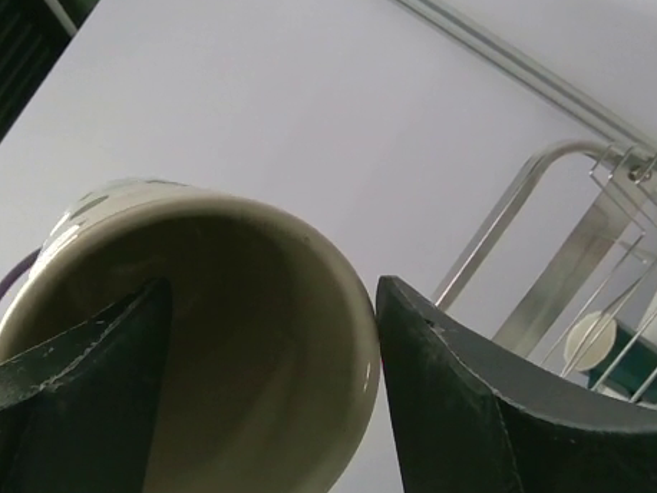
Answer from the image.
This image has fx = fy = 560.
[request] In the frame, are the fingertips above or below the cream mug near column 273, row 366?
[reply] above
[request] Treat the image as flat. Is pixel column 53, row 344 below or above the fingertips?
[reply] below
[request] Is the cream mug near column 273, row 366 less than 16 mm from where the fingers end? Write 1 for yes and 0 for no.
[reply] 0
